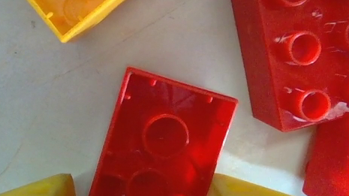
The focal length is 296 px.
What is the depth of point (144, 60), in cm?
10.0
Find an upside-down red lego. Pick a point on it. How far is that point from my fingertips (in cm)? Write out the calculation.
Where the fingertips would meet: at (138, 188), depth ≈ 9.4 cm
Upside-down red lego: at (159, 147), depth ≈ 8.1 cm
Ahead = object depth - fingertip depth = 8.1 - 9.4 = -1.3 cm
Right of the fingertips ≈ 0.6 cm
Down from the fingertips ≈ -1.6 cm
Total distance = √(ahead² + right² + down²) = √((-1.3)² + 0.6² + (-1.6)²) = 2.1 cm
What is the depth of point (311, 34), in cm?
7.6
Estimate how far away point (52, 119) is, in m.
0.10
